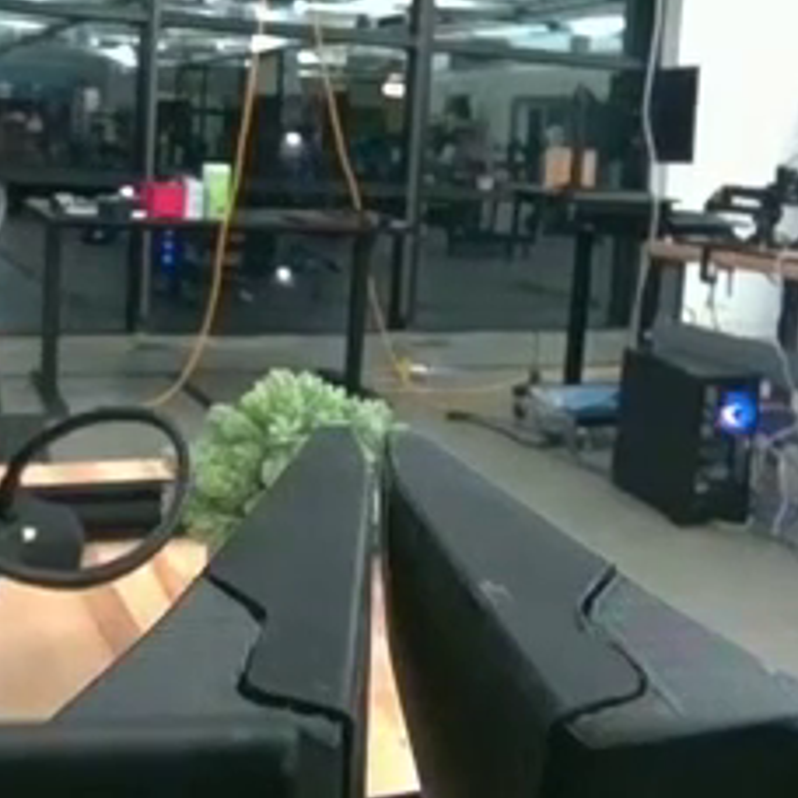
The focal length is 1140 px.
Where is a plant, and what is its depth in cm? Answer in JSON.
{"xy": [260, 428], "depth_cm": 60.8}
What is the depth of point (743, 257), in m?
3.40
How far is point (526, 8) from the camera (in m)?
5.42
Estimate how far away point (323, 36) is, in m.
5.16
